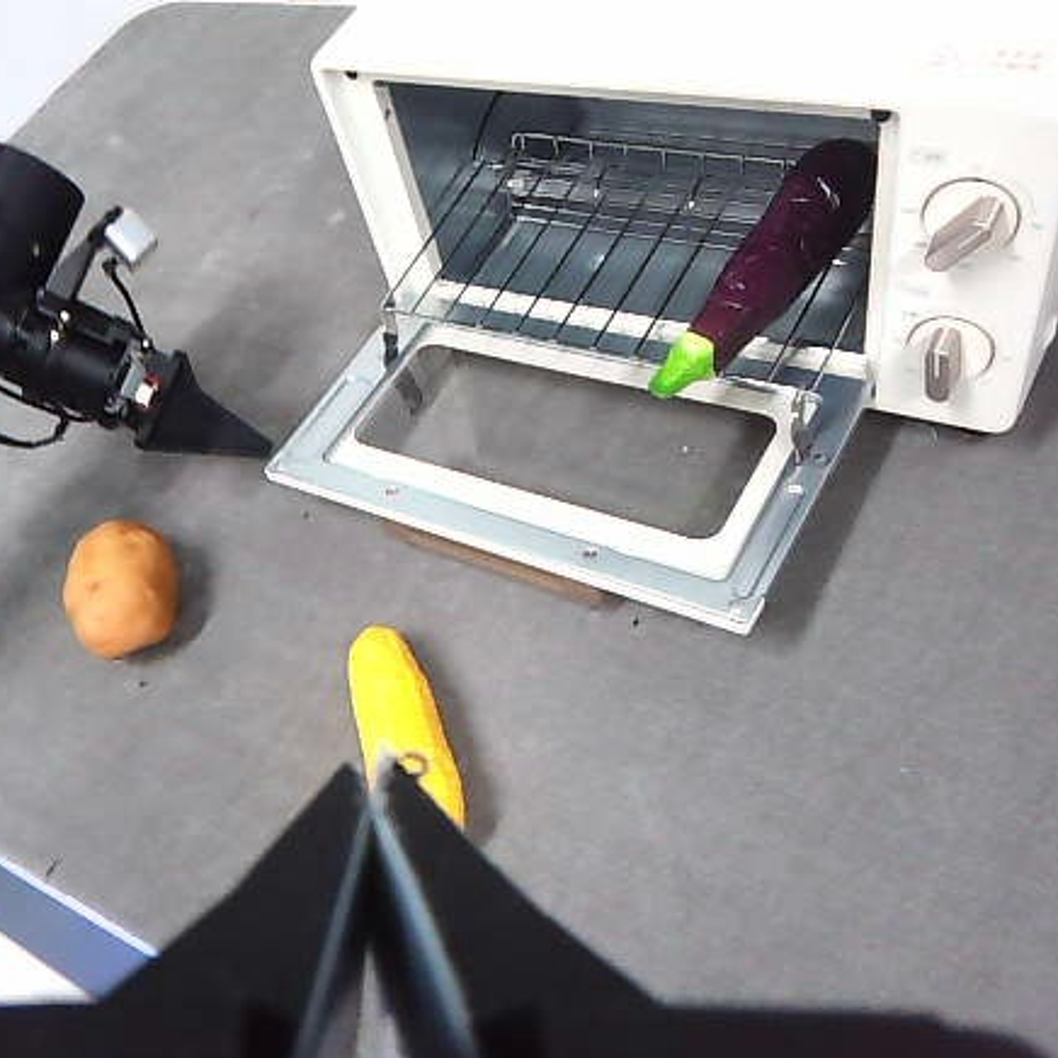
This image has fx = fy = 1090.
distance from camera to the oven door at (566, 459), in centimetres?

63.7

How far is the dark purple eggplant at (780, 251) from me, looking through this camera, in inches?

20.4

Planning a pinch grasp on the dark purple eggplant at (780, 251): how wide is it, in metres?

0.036

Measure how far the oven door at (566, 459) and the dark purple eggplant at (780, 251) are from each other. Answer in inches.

6.5

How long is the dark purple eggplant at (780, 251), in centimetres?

13.9

